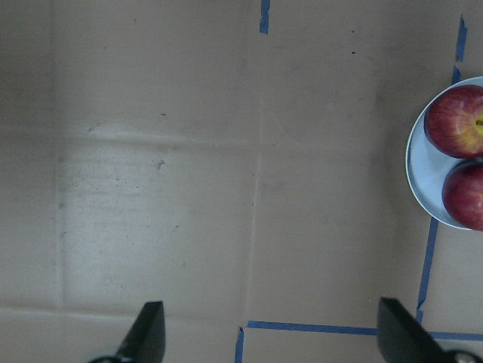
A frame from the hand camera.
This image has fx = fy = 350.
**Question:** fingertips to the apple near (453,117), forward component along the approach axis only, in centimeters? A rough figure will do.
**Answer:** 21

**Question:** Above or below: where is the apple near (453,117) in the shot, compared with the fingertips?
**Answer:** above

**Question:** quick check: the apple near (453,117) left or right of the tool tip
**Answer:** right

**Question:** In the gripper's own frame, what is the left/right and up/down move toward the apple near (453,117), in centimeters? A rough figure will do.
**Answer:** right by 20, up by 10

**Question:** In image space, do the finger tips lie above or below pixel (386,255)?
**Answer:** below

